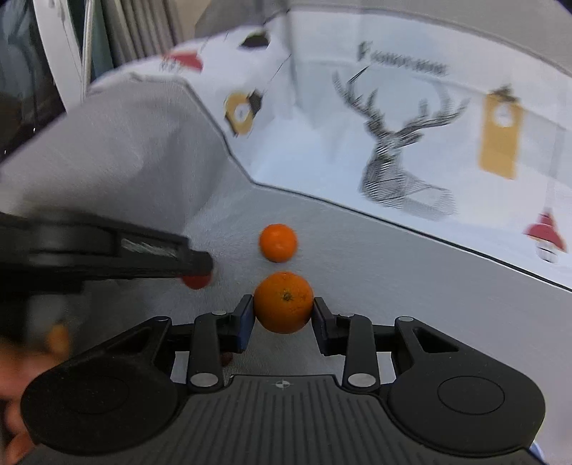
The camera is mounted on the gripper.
the small orange at (278, 242) z distance from camera (centimetres): 25
the small orange at (278, 242) - width (centimetres): 4
distance from camera to the big orange at (283, 302) (centimetres): 13
the deer drawing at (397, 150) z distance from camera (centimetres): 32
point-to-point distance the deer drawing at (397, 150)–the big orange at (283, 302) (centimetres): 29
